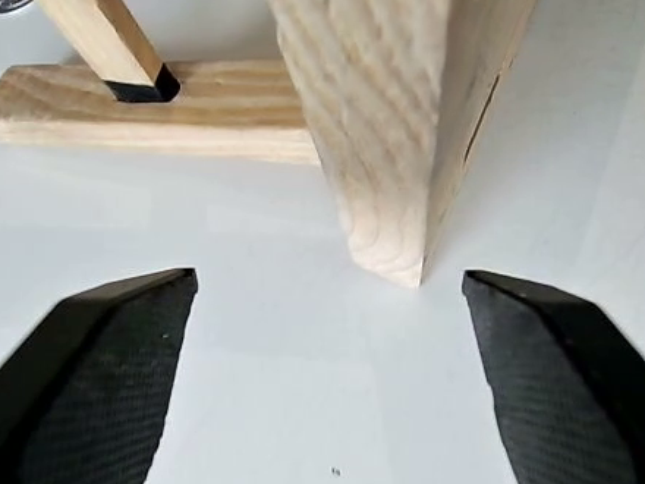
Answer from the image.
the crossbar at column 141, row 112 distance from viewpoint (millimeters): 198
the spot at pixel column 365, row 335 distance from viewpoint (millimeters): 151
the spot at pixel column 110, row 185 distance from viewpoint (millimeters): 212
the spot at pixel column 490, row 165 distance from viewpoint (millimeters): 163
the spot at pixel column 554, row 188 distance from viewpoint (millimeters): 154
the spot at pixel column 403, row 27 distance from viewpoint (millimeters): 72
